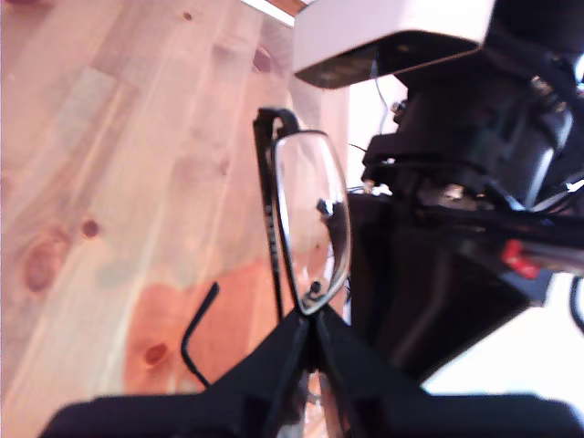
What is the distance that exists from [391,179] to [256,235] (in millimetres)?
210

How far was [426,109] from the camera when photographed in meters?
0.170

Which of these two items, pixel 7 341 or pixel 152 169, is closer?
pixel 7 341

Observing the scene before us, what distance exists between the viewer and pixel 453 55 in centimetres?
11.8

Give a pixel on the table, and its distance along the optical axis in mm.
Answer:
(109, 137), 345 mm

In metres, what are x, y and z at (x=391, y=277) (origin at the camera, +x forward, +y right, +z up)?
(0.162, 0.036, -0.021)

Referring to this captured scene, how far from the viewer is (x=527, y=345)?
46.1 cm

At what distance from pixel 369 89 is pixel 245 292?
352 mm

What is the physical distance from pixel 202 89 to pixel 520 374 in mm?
441

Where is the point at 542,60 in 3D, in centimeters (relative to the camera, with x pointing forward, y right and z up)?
(15.3, 9.0, 6.0)

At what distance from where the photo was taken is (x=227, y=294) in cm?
33.0

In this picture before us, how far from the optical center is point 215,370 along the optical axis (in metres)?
0.300

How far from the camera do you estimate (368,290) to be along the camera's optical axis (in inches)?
6.68

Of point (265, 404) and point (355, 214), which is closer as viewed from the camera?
point (265, 404)

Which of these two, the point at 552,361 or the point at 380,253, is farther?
the point at 552,361

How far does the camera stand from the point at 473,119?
0.151 metres

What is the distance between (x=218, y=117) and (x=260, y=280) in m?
0.172

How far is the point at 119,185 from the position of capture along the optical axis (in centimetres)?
33.0
